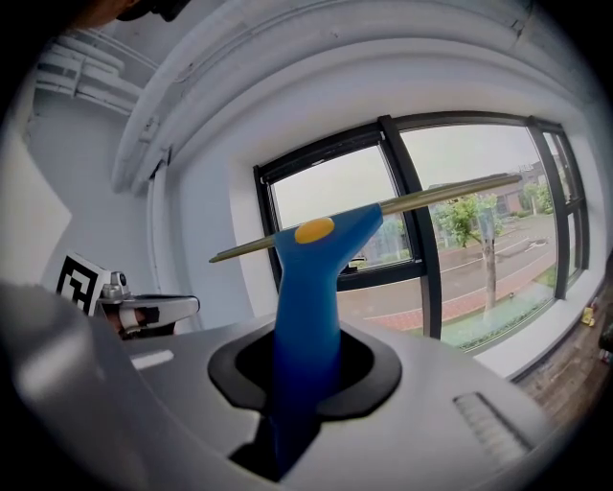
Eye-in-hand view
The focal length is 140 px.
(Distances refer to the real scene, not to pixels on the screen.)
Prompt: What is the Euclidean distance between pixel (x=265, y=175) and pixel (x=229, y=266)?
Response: 63.3 centimetres

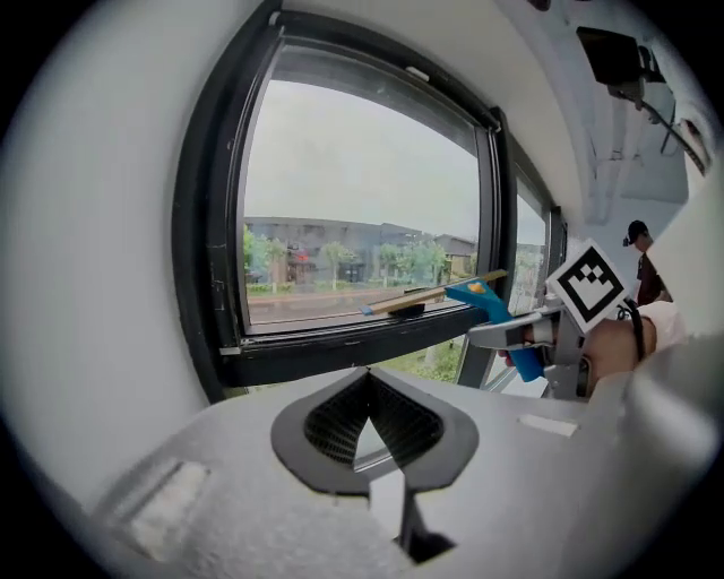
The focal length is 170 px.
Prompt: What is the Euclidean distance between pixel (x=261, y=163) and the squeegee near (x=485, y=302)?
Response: 44.8 centimetres

